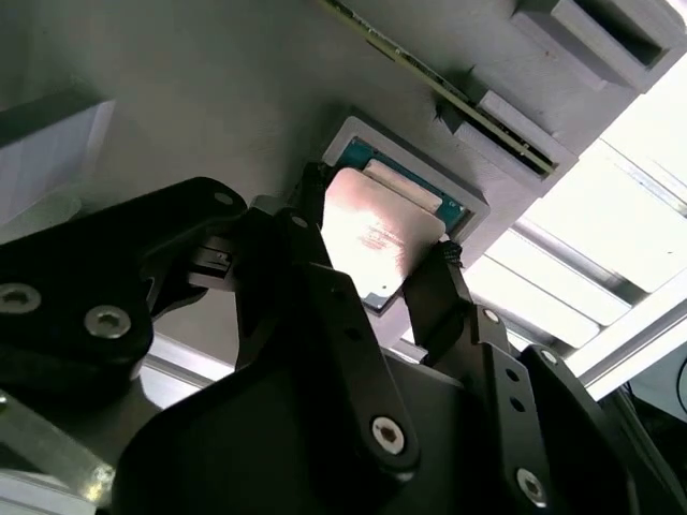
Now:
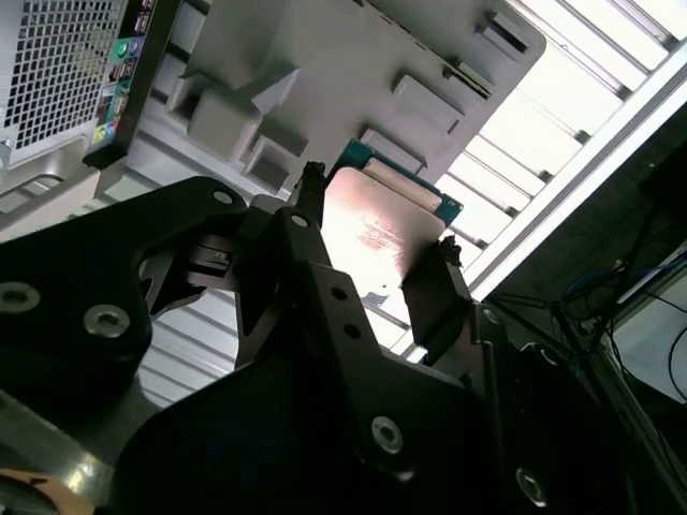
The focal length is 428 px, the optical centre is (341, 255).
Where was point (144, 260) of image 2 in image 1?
on the gripper
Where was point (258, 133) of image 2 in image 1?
hidden
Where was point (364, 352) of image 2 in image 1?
on the gripper
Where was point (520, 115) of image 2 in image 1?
[594, 189]
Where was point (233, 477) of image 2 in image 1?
on the gripper
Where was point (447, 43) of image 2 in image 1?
[443, 38]
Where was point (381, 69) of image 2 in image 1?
[293, 98]
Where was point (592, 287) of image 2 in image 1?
hidden
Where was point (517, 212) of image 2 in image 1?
[569, 348]
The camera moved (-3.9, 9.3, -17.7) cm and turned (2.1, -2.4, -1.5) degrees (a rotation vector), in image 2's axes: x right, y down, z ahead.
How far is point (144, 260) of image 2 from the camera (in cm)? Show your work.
In image 1: it moves with the camera, so can't triangulate
Estimated depth ≈ 8.2 cm
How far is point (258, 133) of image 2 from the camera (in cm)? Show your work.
In image 1: hidden, so can't triangulate
Estimated depth ≈ 34.6 cm
